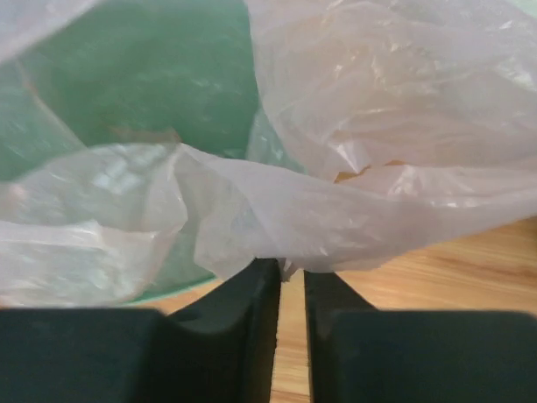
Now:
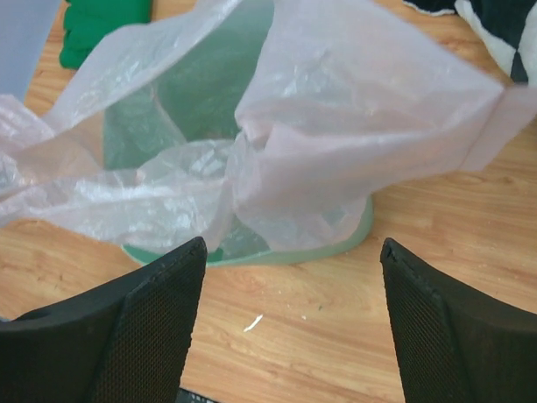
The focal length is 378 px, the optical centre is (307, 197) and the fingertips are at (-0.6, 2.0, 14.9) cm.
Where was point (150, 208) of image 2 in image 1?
[50, 259]
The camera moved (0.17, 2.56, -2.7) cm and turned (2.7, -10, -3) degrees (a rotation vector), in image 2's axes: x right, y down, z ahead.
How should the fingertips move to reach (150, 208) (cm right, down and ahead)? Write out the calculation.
In image 1: (50, 259)
Lens distortion: small
With the camera's turn undone = (50, 259) rotated by (-2.7, 10, 3) degrees = (133, 260)
Disparity in y = 260 - 208 = 52 px
Pixels from centre = 260 - 197 = 63 px
Depth = (focal length · move down - pixels from centre · move ahead) / disparity = (378 · 2.56 - 63 · (-2.7)) / 52 = (967.68 - (-170.1)) / 52 = 1137.78 / 52 = 21.9 cm
Right of the camera = (x - centre x) · depth / focal length = (150 - 307) · 21.9 / 378 = -9.1 cm
Down from the camera = (y - centre y) · depth / focal length = (208 - 197) · 21.9 / 378 = 0.6 cm
From the fingertips = (right, down, depth) - fingertips = (-9.1, 0.6, 21.9) - (-0.6, 2.0, 14.9) = (-8.5, -1.4, 7.0) cm
Between the fingers? no
